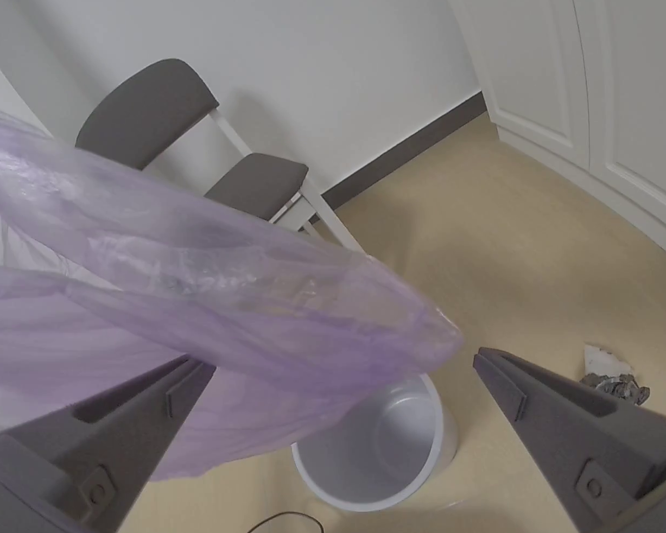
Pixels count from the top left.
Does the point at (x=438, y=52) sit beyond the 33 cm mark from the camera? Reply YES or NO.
YES
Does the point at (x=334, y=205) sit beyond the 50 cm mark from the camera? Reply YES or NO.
YES
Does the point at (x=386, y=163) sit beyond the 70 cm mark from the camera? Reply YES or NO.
YES
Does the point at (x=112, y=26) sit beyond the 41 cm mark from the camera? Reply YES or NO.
YES
